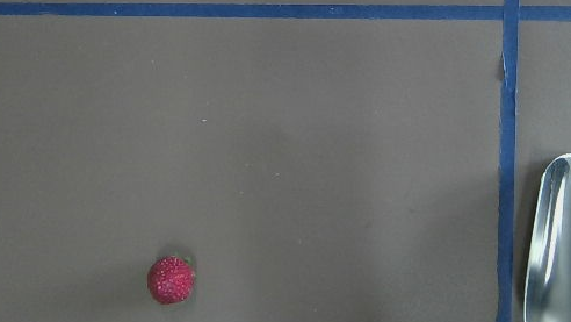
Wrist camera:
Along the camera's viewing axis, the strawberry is 37.1 cm out.
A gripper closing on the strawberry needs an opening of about 3.1 cm.
